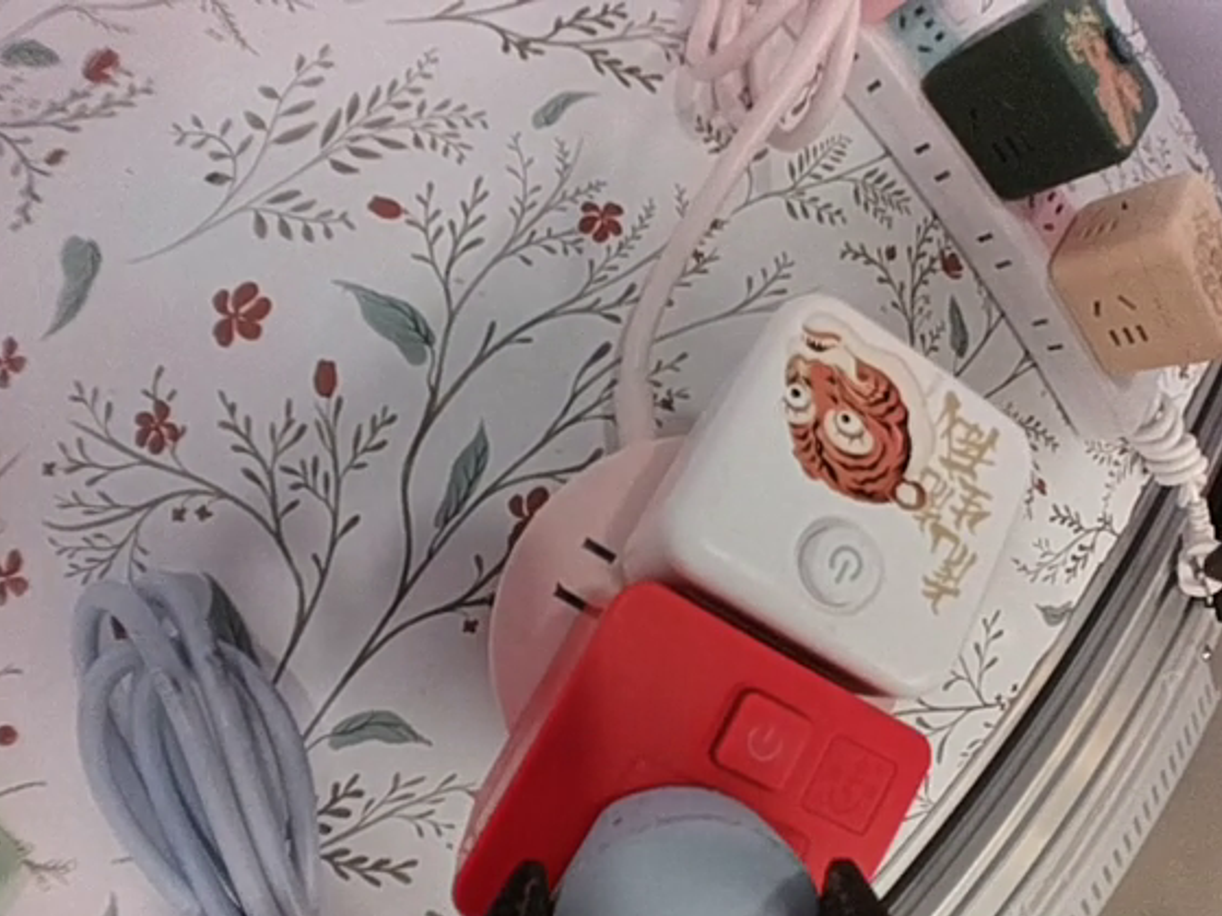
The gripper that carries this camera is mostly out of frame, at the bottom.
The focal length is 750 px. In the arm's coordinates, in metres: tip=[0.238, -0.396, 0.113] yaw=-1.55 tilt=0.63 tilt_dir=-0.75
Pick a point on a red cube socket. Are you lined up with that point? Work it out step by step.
Red cube socket: at (656, 698)
Spot straight below the gripper: (684, 900)
Error right in the image ≈ 0.001 m
Error up in the image ≈ 0.028 m
Image right, in the arm's axes = (cos(yaw), sin(yaw)) = (cos(-1.55), sin(-1.55)) = (0.021, -1.000)
Image up, in the arm's axes = (-sin(yaw), cos(yaw)) = (1.000, 0.021)
Move = error right * image right + error up * image up = 0.001 * (0.021, -1.000) + 0.028 * (1.000, 0.021) = (0.028, 0.000) m
Target = tip + move = (0.238, -0.396) + (0.028, 0.000) = (0.266, -0.396) m
Distance to move = sqrt(0.028^2 + 0.000^2) = 0.028 m
Lined up (within 0.02 m)? 0.028 >= 0.02, so no
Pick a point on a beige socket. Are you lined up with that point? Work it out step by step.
Beige socket: at (1153, 274)
Spot straight below the gripper: (684, 900)
Error right in the image ≈ 0.196 m
Error up in the image ≈ 0.136 m
Image right, in the arm's axes = (cos(yaw), sin(yaw)) = (cos(-1.55), sin(-1.55)) = (0.021, -1.000)
Image up, in the arm's axes = (-sin(yaw), cos(yaw)) = (1.000, 0.021)
Move = error right * image right + error up * image up = 0.196 * (0.021, -1.000) + 0.136 * (1.000, 0.021) = (0.140, -0.193) m
Target = tip + move = (0.238, -0.396) + (0.140, -0.193) = (0.378, -0.589) m
Distance to move = sqrt(0.140^2 + (-0.193)^2) = 0.238 m
Lined up (within 0.02 m)? 0.238 >= 0.02, so no
